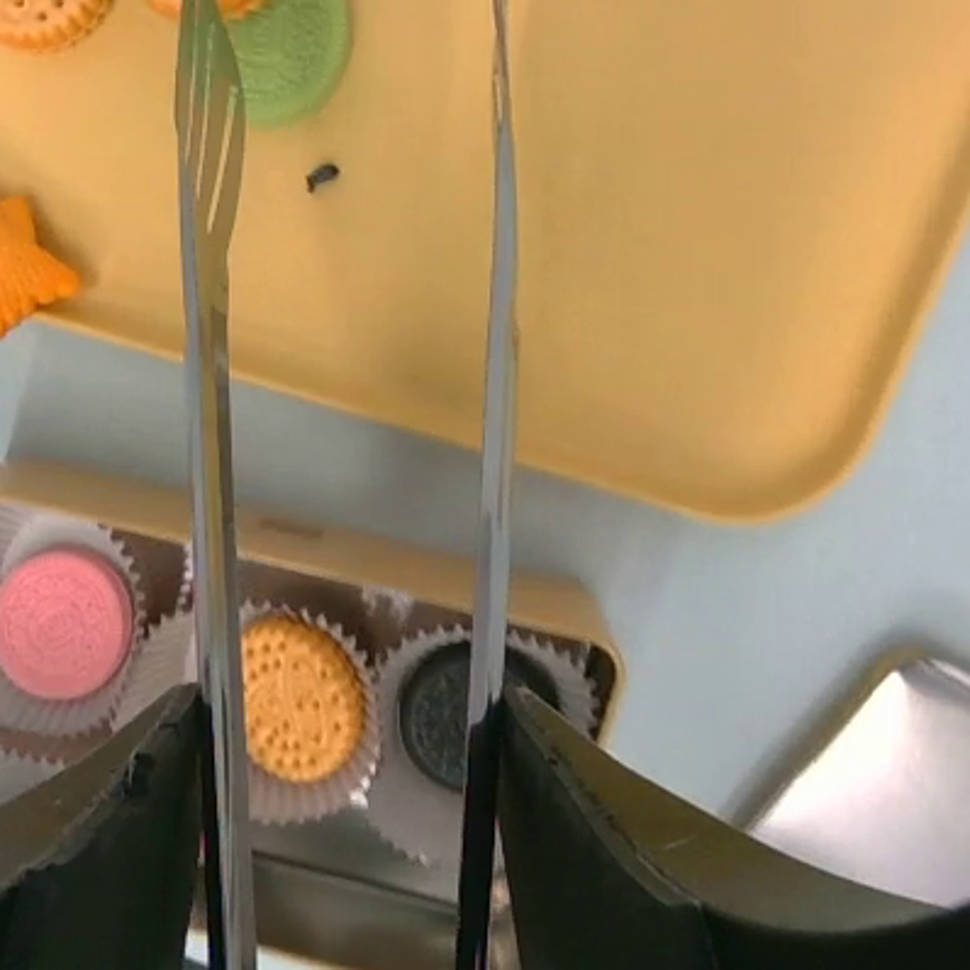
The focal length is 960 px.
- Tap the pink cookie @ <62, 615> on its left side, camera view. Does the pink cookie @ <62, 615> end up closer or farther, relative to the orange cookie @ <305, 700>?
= closer
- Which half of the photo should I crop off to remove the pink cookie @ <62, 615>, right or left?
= left
